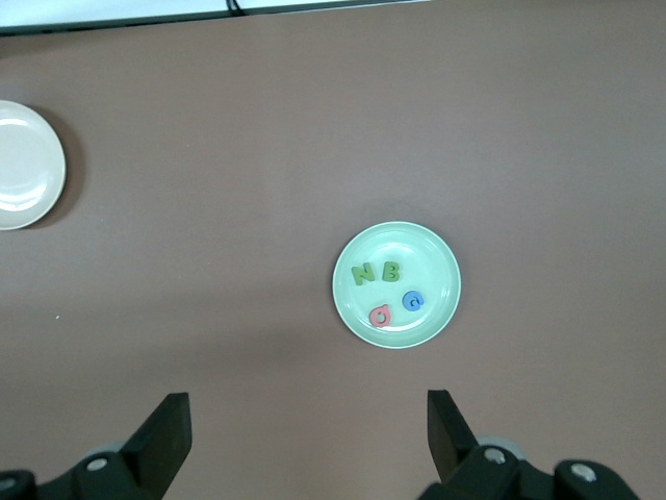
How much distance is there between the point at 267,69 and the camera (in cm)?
63.1

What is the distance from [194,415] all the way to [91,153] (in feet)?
1.497

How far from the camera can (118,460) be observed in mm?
106

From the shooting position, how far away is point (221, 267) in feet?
2.127

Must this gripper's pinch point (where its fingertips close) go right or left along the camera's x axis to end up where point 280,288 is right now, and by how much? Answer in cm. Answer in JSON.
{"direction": "left", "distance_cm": 7.8}

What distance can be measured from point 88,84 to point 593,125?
80.3 cm

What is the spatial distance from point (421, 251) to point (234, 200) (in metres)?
0.309

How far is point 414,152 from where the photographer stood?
63.6 cm

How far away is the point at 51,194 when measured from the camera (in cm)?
62.6

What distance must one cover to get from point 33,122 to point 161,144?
19.7cm

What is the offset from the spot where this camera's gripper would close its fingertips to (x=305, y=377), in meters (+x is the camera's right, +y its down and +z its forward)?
(-0.038, 0.146, 0.493)

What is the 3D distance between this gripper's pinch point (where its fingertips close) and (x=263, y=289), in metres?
0.497

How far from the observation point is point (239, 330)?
65.4 cm

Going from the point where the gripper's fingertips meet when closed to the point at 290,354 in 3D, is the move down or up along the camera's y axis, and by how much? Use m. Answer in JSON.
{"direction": "down", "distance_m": 0.108}

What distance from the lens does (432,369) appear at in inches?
25.72

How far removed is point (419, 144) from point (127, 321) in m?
0.552

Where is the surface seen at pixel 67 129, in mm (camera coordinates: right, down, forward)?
(-430, -196, 639)

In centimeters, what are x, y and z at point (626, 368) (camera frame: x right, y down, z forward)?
(47.5, 19.0, 65.0)

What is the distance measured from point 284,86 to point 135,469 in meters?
0.612

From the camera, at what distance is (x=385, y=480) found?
664mm

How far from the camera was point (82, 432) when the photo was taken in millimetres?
665

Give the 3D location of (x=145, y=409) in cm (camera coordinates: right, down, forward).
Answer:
(-31.6, 26.2, 66.2)
